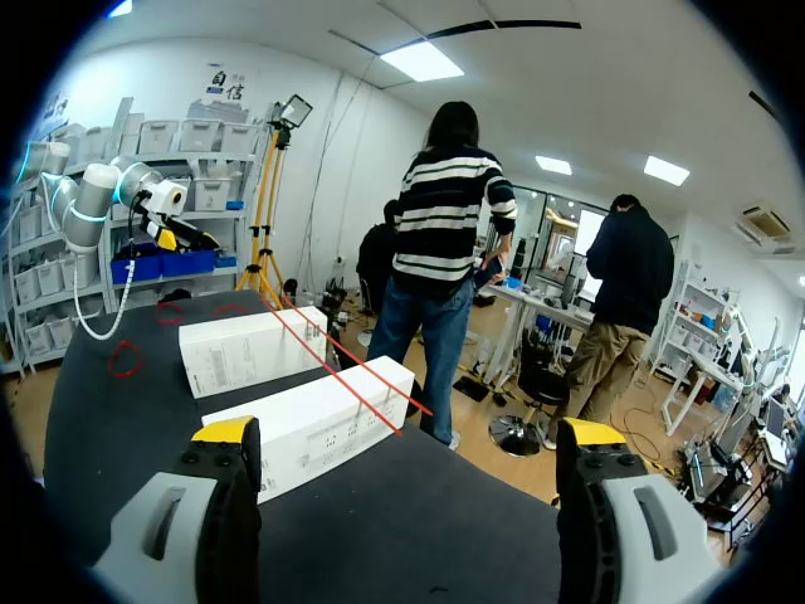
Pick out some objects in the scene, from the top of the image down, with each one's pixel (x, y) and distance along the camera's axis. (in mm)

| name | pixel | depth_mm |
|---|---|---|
| white storage bin | [237, 137] | 1270 |
| white storage bin | [210, 194] | 1226 |
| yellow tripod | [255, 274] | 1854 |
| white desk | [523, 310] | 1712 |
| white cardboard box | [218, 356] | 337 |
| white cardboard box | [308, 429] | 241 |
| black stool | [516, 436] | 1378 |

